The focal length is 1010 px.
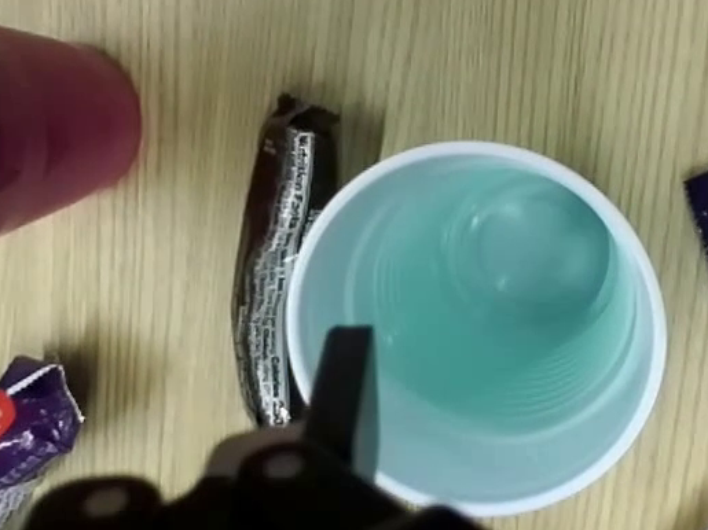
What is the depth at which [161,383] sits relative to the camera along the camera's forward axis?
0.406m

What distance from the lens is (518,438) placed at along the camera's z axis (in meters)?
0.275

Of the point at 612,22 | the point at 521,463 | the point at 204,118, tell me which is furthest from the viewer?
the point at 204,118

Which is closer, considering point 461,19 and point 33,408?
point 461,19

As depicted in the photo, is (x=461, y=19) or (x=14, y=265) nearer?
(x=461, y=19)

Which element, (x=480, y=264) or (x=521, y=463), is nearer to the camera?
(x=521, y=463)

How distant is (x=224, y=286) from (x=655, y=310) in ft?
0.647

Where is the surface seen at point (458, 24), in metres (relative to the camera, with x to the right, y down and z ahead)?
(0.037, -0.084, 0.350)

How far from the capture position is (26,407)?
1.287 feet

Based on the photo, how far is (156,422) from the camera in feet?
1.344

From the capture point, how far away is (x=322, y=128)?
0.347m

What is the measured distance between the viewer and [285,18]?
0.367 meters

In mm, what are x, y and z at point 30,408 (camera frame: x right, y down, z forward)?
(-120, 54, 392)

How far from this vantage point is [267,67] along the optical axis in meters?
0.372

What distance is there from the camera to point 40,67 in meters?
0.315

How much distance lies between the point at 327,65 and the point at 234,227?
0.232 feet

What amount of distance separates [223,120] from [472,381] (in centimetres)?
14.0

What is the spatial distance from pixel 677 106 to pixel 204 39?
0.172 metres

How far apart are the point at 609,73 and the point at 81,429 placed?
0.820ft

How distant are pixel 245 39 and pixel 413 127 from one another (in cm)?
7.0

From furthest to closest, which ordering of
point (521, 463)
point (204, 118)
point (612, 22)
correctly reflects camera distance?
1. point (204, 118)
2. point (612, 22)
3. point (521, 463)

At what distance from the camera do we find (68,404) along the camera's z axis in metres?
0.383

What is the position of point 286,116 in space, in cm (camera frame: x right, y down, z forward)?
(-2.3, -5.2, 35.1)
